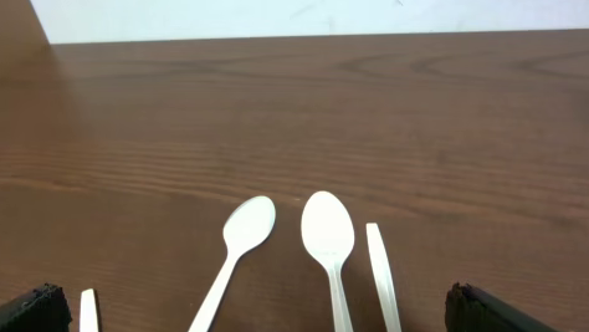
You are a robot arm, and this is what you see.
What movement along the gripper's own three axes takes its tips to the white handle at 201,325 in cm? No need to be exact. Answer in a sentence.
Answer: Travel 3 centimetres left, 14 centimetres down and 12 centimetres forward.
